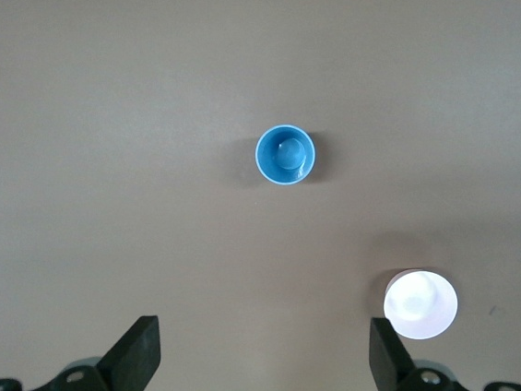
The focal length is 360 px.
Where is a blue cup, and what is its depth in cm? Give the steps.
Location: (285, 151)
Endpoints: (285, 124), (285, 184)
Size in pixels = 184 - 124 = 60 px
True size: about 9.1 cm
Depth = focal length * true size / size in pixels = 360 * 9.1 / 60 = 54.6 cm
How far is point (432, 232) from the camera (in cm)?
59.9
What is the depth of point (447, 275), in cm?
60.8
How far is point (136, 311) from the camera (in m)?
0.654
